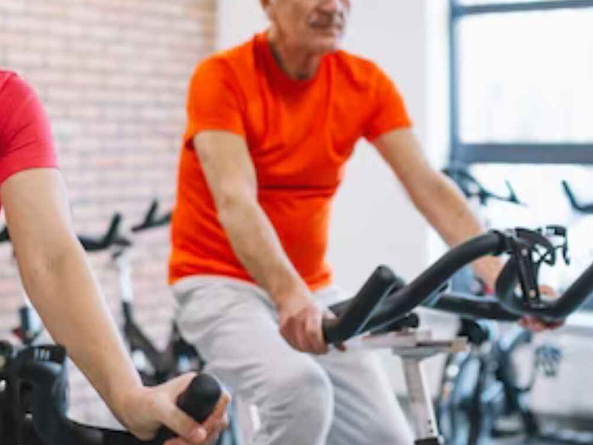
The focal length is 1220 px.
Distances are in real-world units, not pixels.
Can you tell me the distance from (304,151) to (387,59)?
3.72 m

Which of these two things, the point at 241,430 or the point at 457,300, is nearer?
the point at 457,300

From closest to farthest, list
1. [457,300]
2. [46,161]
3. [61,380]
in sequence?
[61,380], [46,161], [457,300]

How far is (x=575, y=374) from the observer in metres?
5.87

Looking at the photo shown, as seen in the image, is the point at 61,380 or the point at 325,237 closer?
the point at 61,380

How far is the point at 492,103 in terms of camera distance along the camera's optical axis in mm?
6539

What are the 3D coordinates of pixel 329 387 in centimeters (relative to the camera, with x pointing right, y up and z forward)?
(7, -33, 247)

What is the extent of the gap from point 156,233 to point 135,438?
4910 mm

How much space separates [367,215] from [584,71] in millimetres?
1313

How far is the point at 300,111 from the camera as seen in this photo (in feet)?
9.33

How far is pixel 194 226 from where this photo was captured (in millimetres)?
2818

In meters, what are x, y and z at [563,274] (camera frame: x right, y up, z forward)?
(1.30, -0.25, 6.13)

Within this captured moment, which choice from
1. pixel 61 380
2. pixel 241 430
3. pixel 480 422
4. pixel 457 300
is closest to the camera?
pixel 61 380

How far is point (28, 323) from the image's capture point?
3.86 metres

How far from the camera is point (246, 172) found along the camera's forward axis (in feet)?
8.69

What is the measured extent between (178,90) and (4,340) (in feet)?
17.2

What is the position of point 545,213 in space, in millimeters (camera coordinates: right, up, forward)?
(1257, 49, 6352)

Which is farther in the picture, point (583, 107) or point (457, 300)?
point (583, 107)

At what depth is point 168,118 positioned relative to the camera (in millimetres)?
6238

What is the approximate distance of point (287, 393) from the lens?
2.44 m

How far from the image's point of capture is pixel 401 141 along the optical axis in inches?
115

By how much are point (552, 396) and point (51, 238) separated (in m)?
4.57

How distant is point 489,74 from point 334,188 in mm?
3778
